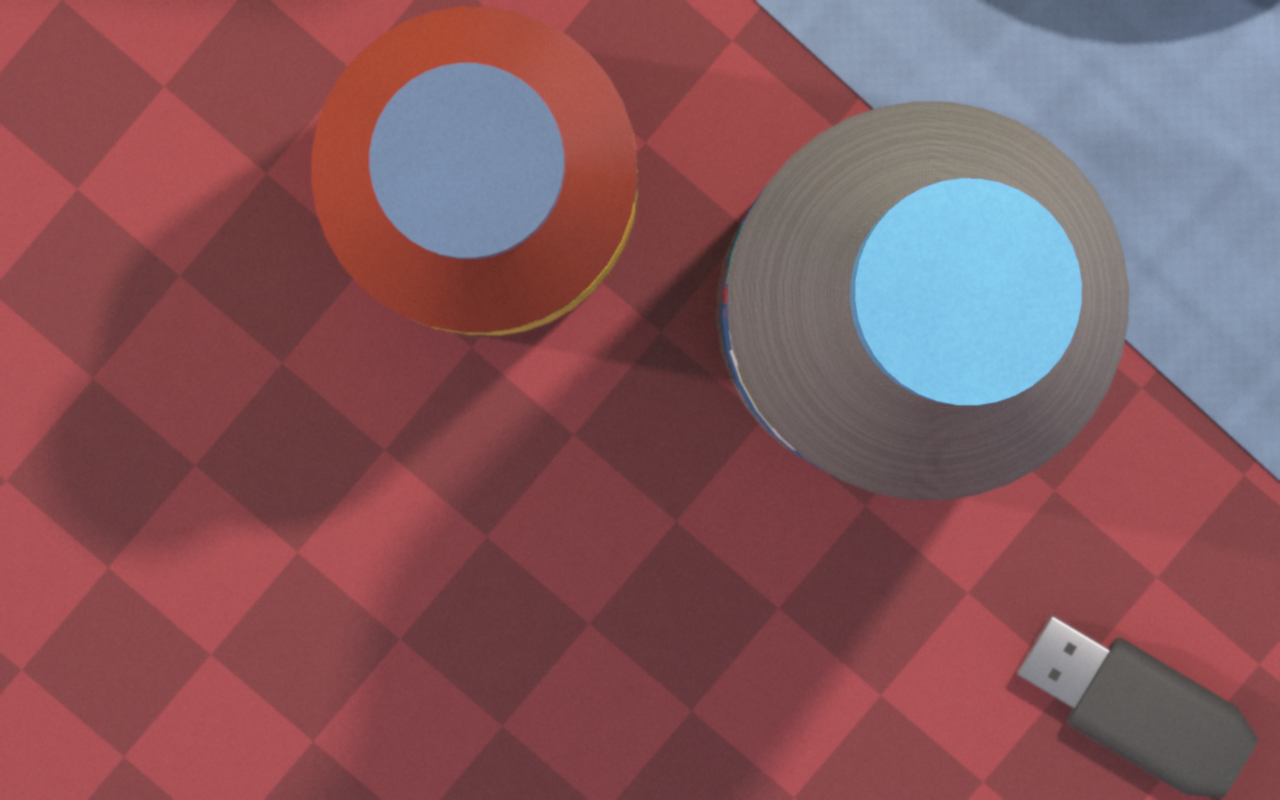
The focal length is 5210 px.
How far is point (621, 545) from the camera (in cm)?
92.0
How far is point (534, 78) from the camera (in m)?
0.821
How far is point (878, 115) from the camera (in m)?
0.777
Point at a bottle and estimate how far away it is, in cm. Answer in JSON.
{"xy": [475, 171], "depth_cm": 80.2}
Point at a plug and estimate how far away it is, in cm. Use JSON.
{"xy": [1142, 709], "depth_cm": 91.2}
